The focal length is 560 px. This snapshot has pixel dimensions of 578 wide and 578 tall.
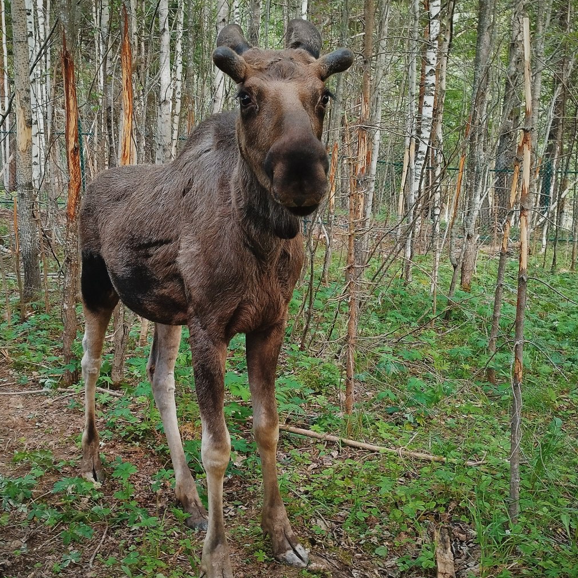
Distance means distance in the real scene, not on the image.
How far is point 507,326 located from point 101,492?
5.72 metres

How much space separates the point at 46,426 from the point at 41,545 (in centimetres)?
192

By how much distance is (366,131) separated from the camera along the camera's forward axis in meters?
5.24

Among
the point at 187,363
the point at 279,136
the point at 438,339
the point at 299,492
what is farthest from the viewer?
the point at 438,339

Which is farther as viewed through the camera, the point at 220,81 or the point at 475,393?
the point at 220,81

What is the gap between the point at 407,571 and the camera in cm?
364

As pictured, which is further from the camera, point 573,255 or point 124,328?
point 573,255

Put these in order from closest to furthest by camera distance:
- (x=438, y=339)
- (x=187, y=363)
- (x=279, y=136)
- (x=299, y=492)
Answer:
(x=279, y=136) < (x=299, y=492) < (x=187, y=363) < (x=438, y=339)

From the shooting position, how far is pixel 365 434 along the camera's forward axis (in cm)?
540

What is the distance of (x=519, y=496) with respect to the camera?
3.91m

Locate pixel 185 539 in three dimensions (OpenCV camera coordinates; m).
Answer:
(-0.73, 1.78, 4.02)

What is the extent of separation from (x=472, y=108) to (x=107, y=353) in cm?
614

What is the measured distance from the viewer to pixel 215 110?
8.93 m

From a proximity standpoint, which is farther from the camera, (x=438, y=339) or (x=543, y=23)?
(x=543, y=23)

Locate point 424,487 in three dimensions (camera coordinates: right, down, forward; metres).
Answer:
(1.05, 1.53, 4.31)

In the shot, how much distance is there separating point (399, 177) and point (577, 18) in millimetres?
7524

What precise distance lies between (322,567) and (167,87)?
6.33 metres

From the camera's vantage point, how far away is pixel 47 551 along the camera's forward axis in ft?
12.8

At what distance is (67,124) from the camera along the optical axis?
5867 mm

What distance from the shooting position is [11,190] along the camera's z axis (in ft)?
64.5

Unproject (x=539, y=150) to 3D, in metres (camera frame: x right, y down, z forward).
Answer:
(8.51, -4.69, 18.78)

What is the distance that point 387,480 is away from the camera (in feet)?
14.5

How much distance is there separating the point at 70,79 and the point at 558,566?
590 centimetres
